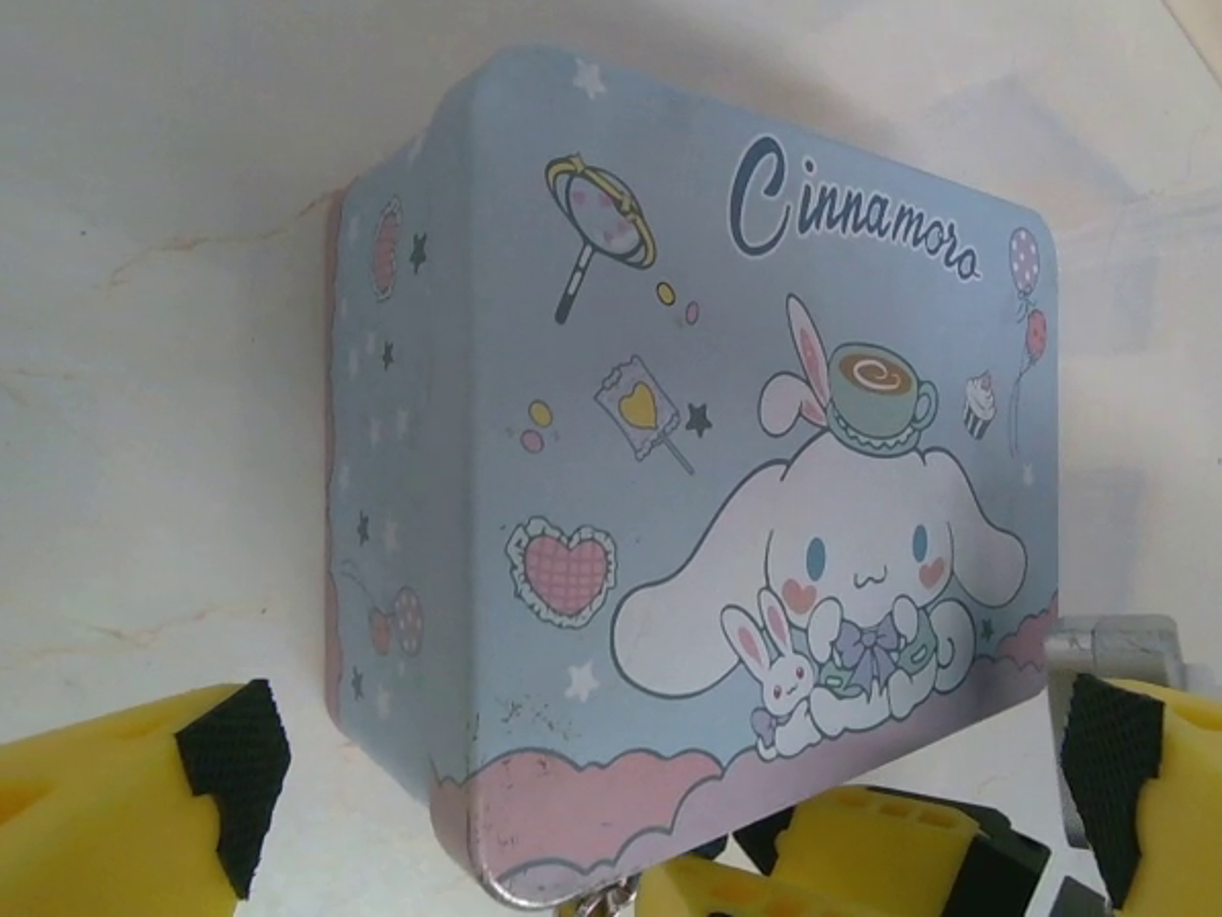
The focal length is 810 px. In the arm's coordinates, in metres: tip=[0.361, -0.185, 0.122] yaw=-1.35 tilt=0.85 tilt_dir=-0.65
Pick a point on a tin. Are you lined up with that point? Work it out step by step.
Tin: pixel (676, 447)
Going straight down, the gripper lands at: (536, 676)
Error right in the image ≈ 0.026 m
Error up in the image ≈ 0.033 m
Image right, in the arm's axes = (cos(yaw), sin(yaw)) = (cos(-1.35), sin(-1.35)) = (0.219, -0.976)
Image up, in the arm's axes = (-sin(yaw), cos(yaw)) = (0.976, 0.219)
Move = error right × image right + error up × image up = 0.026 × (0.219, -0.976) + 0.033 × (0.976, 0.219) = (0.038, -0.018) m
Goal = tip + move = (0.361, -0.185) + (0.038, -0.018) = (0.399, -0.203) m
Length of the move = √(0.038² + (-0.018)²) = 0.042 m
Lined up (within 0.02 m)? 0.042 ≥ 0.02, so no
